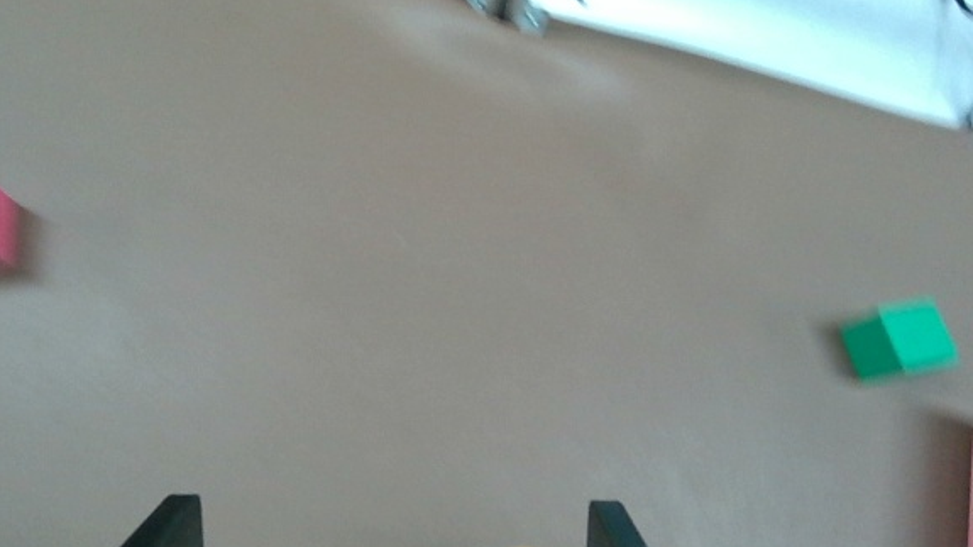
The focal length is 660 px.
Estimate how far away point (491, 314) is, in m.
0.53
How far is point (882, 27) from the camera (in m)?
0.68
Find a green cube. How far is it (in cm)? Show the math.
Pixel: (902, 339)
Endpoints: (891, 303), (905, 374)
Span in pixels = sqrt((905 - 891)^2 + (374 - 303)^2) = 72 px
Actual span ≈ 5.5 cm
Distance = focal length * actual span / span in pixels = 660 * 5.5 / 72 = 50.4 cm
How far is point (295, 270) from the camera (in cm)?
53.5
